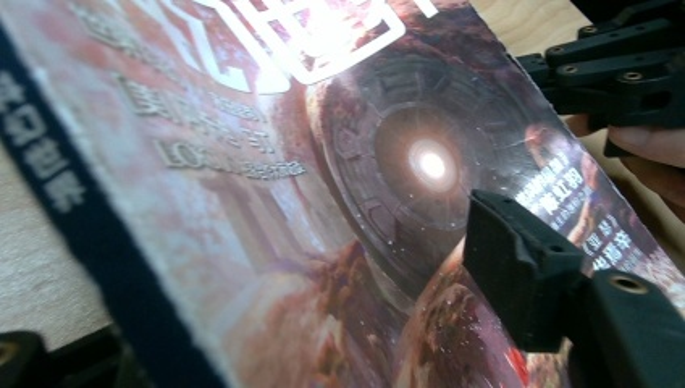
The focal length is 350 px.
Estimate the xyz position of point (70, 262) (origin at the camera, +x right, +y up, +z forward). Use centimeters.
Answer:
(-6.6, -1.7, 8.5)

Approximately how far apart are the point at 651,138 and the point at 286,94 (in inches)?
5.60

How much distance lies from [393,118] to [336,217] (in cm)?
4.6

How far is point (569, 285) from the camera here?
0.067 metres

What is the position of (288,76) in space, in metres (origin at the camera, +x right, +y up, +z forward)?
(-0.017, 0.039, 0.115)

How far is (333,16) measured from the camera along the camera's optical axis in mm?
130

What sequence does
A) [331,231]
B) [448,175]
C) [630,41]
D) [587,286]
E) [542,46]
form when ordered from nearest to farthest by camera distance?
[587,286] → [331,231] → [448,175] → [630,41] → [542,46]

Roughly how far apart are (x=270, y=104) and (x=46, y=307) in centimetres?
7.6

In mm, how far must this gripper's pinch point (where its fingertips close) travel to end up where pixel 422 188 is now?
21

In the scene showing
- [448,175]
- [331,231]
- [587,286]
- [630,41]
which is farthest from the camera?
[630,41]

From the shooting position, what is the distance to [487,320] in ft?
0.331

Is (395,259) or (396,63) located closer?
(395,259)

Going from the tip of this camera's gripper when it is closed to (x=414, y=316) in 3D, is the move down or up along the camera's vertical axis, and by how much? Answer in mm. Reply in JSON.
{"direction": "down", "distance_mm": 29}

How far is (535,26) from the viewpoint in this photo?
0.291 m

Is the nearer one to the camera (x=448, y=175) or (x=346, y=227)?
(x=346, y=227)

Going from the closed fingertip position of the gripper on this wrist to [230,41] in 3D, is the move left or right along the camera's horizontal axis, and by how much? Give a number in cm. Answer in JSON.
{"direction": "left", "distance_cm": 4.6}

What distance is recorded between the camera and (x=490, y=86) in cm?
13.9

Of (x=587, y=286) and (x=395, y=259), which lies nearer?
(x=587, y=286)

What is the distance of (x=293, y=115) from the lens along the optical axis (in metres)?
0.110

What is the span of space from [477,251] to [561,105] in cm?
9.6

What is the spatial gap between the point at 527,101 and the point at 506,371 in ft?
0.333

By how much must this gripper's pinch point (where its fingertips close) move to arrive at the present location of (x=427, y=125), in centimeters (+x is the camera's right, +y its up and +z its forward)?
(2.1, 3.2, 1.8)

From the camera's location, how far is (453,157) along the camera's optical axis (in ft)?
0.426

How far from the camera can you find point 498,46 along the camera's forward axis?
0.146m

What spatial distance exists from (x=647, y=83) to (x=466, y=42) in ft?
0.212

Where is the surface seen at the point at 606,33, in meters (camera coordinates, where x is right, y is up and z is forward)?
(0.121, 0.074, 0.159)

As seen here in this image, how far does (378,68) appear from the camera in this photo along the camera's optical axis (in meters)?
0.129
